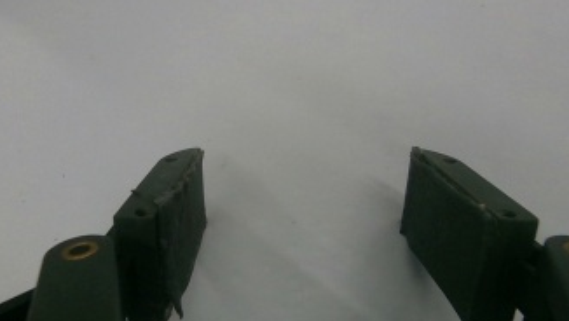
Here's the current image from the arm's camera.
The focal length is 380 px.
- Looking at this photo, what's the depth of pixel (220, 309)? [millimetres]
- 97 mm
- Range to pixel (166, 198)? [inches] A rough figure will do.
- 3 in
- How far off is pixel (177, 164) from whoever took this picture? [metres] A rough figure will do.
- 0.08 m
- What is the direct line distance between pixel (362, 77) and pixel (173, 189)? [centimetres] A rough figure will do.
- 9 cm
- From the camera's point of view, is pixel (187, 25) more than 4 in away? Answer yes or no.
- Yes
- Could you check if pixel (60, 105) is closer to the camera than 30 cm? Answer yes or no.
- Yes
